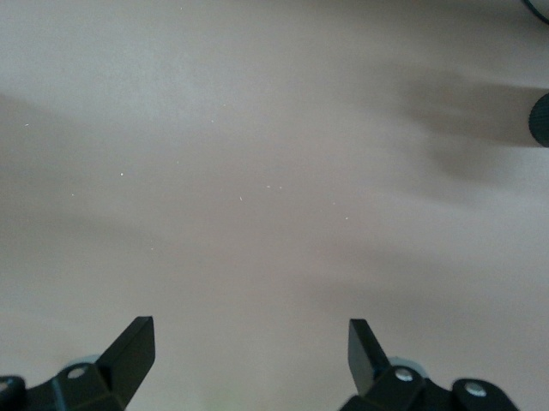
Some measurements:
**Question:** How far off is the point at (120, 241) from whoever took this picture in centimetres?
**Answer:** 61.9 centimetres

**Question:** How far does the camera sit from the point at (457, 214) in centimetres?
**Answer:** 58.8 centimetres

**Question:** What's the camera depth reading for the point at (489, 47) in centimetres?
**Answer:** 54.1 centimetres

